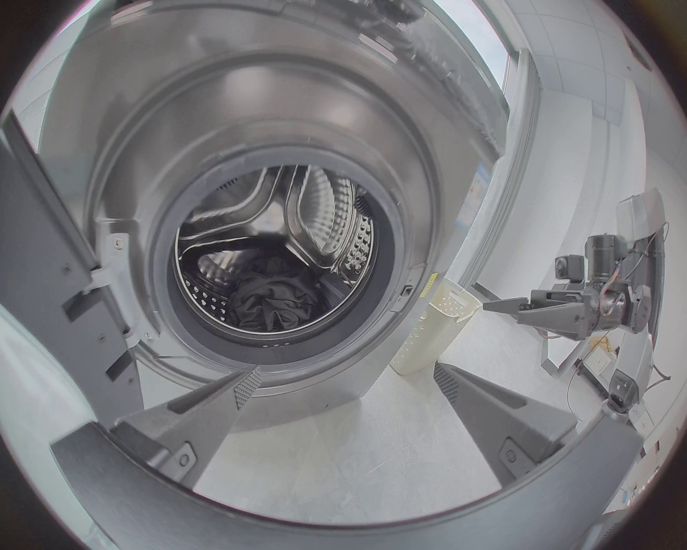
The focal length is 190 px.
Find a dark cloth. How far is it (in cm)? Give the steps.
Pixel: (275, 297)
Endpoints: (229, 299), (315, 288)
Size in the image = sqrt((315 - 229)**2 + (299 - 288)**2) = 87 px
Actual size ~ 17.6 cm
Distance from the camera = focal length * actual size / size in the image = 190 * 17.6 / 87 = 38.4 cm
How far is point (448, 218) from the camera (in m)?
0.252
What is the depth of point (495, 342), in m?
1.100
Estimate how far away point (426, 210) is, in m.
0.228
